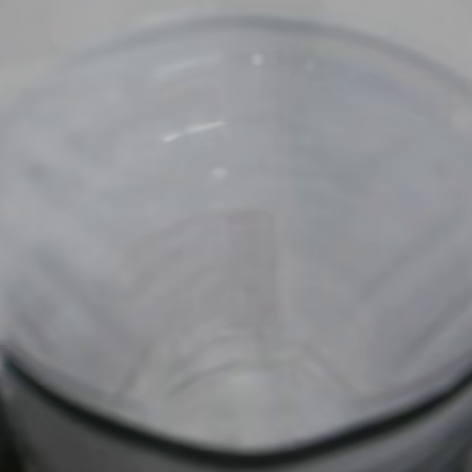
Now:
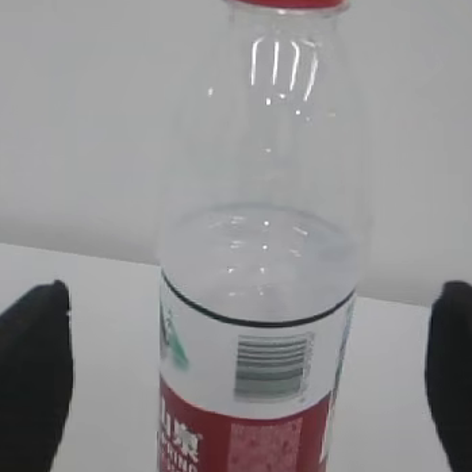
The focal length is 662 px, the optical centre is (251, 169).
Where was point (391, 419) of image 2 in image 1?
out of view
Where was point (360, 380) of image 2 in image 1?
out of view
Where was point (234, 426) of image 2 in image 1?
out of view
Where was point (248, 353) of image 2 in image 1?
out of view
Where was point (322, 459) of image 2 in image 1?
out of view
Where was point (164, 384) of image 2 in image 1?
out of view
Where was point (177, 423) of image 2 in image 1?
out of view
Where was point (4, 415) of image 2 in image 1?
on the gripper
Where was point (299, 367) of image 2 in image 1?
out of view
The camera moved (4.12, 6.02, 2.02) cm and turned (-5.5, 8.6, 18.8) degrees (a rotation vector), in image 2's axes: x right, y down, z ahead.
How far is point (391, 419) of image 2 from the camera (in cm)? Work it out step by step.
In image 1: out of view, so can't triangulate
Depth: about 31.8 cm
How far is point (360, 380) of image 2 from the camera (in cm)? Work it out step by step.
In image 1: out of view, so can't triangulate
Depth: about 34.0 cm
